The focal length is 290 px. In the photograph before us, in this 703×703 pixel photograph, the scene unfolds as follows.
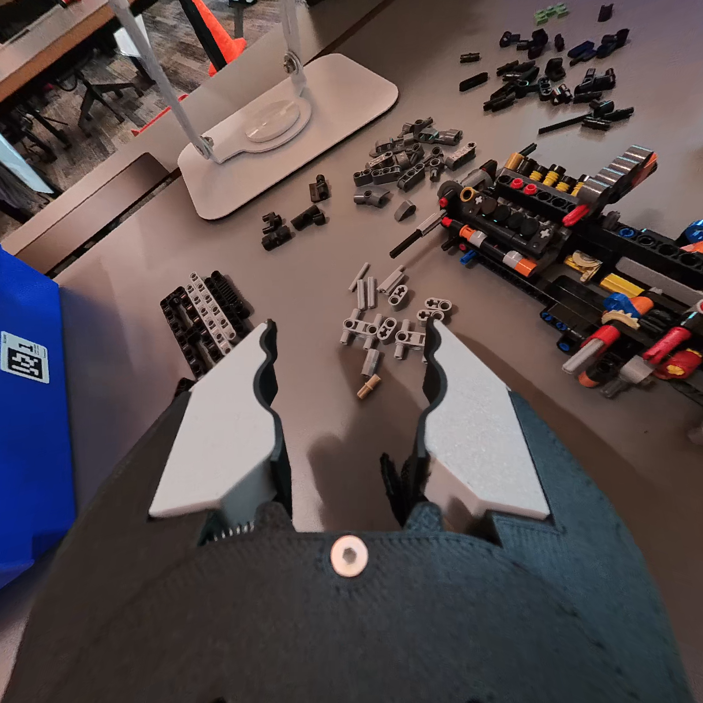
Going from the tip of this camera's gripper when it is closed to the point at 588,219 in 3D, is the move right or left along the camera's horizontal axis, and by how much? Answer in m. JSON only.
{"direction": "right", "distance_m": 0.109}

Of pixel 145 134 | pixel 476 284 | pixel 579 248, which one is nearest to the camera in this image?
pixel 579 248

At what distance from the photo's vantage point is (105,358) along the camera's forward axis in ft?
0.807

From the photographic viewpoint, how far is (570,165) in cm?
19.3

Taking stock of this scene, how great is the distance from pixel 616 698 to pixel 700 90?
320mm

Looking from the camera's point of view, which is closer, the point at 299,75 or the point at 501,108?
the point at 501,108

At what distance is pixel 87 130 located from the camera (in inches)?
111.78

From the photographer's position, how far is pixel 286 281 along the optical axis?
22.4 centimetres

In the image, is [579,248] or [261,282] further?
[261,282]

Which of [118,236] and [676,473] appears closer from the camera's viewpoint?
[676,473]

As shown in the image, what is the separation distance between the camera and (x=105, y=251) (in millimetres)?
317

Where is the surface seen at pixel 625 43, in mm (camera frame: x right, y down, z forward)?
(208, -233, 223)

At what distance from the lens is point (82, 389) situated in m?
0.239

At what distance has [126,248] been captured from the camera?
0.307m

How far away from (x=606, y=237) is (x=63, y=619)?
20.5 centimetres

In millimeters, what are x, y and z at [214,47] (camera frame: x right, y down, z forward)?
(-669, -1477, 1435)

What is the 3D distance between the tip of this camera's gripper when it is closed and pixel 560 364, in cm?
10.7

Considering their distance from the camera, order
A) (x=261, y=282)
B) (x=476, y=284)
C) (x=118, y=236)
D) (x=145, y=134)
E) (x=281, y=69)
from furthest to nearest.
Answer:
1. (x=145, y=134)
2. (x=281, y=69)
3. (x=118, y=236)
4. (x=261, y=282)
5. (x=476, y=284)

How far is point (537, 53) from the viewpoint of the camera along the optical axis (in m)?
0.243

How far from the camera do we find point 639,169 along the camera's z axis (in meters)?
0.121

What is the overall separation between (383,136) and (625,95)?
0.172m

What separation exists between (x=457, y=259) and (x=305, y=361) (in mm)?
118

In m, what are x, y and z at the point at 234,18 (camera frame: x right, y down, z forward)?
(-1.158, -3.293, 2.920)

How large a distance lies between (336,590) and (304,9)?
676 millimetres

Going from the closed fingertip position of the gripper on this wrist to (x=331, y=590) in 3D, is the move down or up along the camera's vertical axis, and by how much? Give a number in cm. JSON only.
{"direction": "down", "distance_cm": 5.2}

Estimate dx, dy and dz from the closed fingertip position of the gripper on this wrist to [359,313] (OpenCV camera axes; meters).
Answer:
(0.005, -0.009, 0.037)

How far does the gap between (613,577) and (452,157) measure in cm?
24.8
